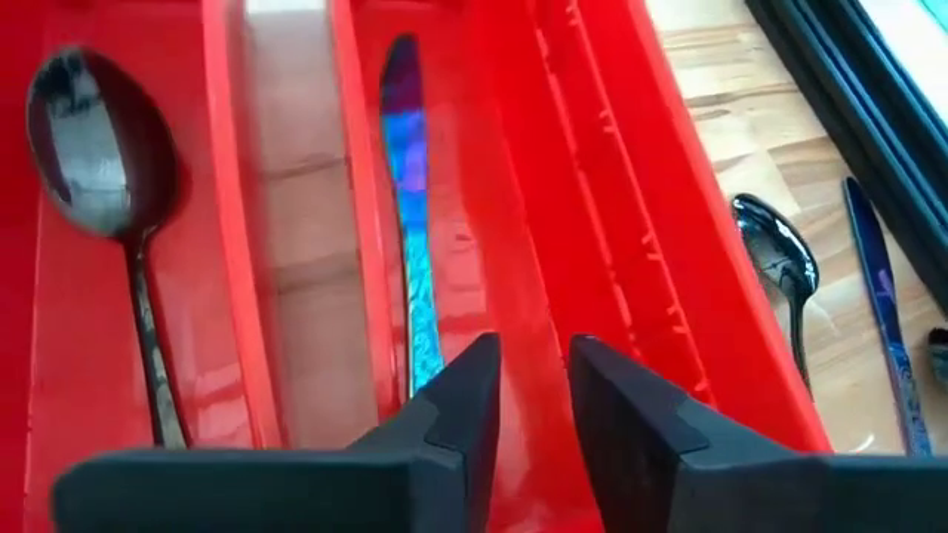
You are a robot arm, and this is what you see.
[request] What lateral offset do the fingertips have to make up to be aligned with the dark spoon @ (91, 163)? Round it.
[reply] left: 14cm
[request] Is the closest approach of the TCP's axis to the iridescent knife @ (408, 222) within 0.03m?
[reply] no
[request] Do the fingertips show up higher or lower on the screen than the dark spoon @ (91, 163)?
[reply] lower
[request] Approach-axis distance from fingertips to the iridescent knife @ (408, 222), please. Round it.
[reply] 10cm
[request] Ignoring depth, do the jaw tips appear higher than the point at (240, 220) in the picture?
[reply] no
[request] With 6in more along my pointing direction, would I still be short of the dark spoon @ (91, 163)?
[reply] no
